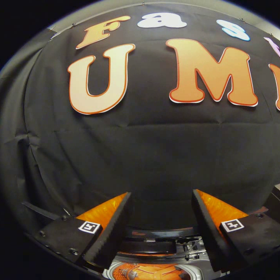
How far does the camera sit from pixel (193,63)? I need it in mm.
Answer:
Close to 346 mm.
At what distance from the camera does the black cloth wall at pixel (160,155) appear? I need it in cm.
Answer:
44.9 cm, roughly.
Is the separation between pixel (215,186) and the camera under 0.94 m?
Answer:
Yes.
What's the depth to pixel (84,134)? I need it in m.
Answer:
Approximately 0.501 m.
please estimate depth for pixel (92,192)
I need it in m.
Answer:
The depth is 0.568 m.
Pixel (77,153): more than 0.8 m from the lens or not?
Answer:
No.
